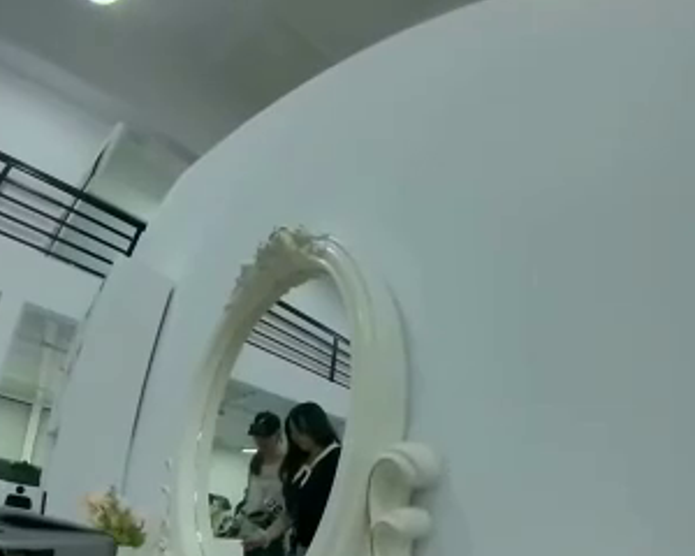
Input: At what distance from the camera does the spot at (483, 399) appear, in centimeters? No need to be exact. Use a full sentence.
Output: The spot at (483, 399) is at a depth of 33 cm.
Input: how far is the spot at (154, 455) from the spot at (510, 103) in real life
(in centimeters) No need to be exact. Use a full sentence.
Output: Going straight from the spot at (510, 103) to the spot at (154, 455) covers 118 cm.
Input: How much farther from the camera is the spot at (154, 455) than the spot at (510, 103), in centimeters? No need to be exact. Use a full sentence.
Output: The range offset of the spot at (154, 455) beyond the spot at (510, 103) is 28 cm.
